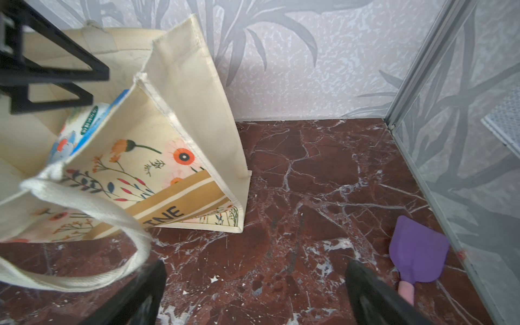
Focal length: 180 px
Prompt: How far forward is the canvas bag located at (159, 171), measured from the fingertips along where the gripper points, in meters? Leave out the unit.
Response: 0.131

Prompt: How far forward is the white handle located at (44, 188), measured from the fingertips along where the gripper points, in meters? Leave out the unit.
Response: 0.040

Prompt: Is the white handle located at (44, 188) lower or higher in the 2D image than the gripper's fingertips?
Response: higher

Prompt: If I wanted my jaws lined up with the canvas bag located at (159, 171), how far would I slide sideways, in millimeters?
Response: left 116

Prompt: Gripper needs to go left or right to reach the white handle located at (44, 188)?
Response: left

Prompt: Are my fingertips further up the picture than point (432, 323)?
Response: yes

